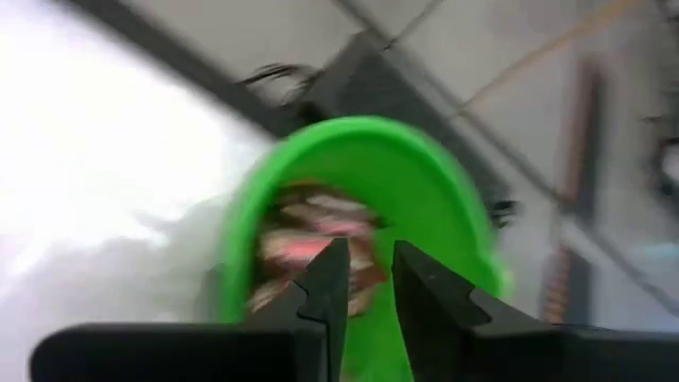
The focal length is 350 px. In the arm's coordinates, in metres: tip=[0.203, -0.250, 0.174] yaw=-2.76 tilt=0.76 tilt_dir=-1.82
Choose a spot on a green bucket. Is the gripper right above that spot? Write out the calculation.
Green bucket: pixel (364, 154)
Spot straight below the gripper: (237, 263)
Gap right in the picture ≈ 0.047 m
Gap up in the picture ≈ 0.063 m
Picture right, in the arm's axes = (cos(yaw), sin(yaw)) = (cos(-2.76), sin(-2.76)) = (-0.928, -0.372)
Picture up, in the arm's axes = (-sin(yaw), cos(yaw)) = (0.372, -0.928)
Move = gap right × picture right + gap up × picture up = 0.047 × (-0.928, -0.372) + 0.063 × (0.372, -0.928) = (-0.020, -0.076) m
New position = tip + move = (0.203, -0.250) + (-0.020, -0.076) = (0.183, -0.326) m
Length of the move = √((-0.020)² + (-0.076)²) = 0.079 m
Lined up (within 0.02 m)? 0.079 ≥ 0.02, so no
